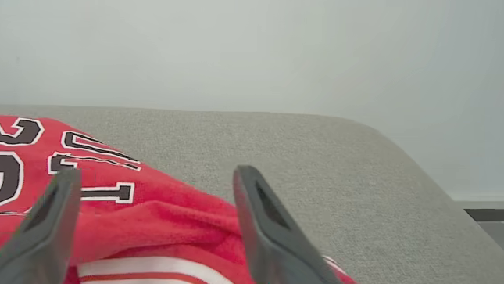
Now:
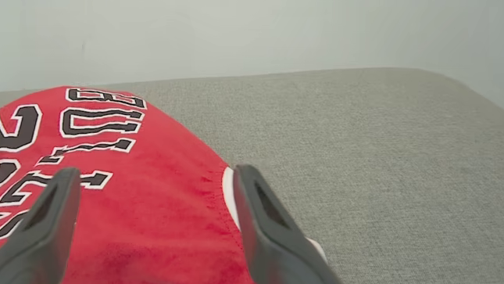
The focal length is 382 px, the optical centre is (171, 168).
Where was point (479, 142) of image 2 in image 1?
[399, 217]
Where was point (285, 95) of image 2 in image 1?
[218, 144]
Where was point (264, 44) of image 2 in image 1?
[209, 75]
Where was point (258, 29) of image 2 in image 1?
[204, 59]
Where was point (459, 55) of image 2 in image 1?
[394, 104]
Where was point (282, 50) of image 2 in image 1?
[227, 83]
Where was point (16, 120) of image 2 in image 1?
moved
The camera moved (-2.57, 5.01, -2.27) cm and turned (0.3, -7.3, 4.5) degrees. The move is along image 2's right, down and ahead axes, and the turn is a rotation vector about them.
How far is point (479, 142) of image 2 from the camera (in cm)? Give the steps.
Same point in image 1: (399, 217)
Lens distortion: too large to triangulate
Depth ~ 32.7 cm
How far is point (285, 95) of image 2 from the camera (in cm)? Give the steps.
Same point in image 1: (218, 144)
Lens distortion: small
With the camera's turn undone = (218, 144) rotated by (-0.3, 7.3, -4.5) degrees = (266, 140)
Parallax in y = 140 - 95 = 45 px
Pixels from centre = 140 - 168 = -28 px
Depth = (focal length * move down - pixels from centre * move ahead) / parallax = (382 * 5.01 - (-28) * (-2.27)) / 45 = (1913.82 - 63.56) / 45 = 1850.26 / 45 = 41.1 cm
